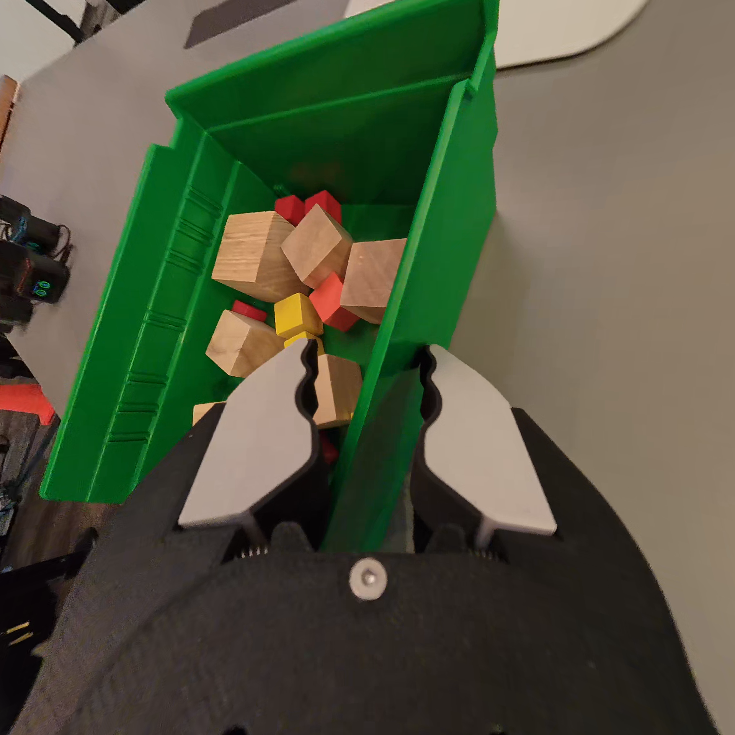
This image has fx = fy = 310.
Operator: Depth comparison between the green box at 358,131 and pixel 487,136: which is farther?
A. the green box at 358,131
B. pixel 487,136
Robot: A.
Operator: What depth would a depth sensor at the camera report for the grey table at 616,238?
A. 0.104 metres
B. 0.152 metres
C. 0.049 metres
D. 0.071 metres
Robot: B.
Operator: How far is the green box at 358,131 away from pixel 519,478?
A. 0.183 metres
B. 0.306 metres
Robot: A.
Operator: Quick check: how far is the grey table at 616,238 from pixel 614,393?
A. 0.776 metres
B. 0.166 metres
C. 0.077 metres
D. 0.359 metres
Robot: C.
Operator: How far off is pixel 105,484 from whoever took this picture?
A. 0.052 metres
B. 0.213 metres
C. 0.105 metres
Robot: B.
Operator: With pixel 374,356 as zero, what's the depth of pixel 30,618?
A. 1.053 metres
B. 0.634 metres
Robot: A.
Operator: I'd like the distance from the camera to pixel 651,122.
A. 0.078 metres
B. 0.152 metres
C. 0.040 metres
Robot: B.
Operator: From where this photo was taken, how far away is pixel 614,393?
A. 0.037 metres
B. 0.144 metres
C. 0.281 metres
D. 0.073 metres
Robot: B.
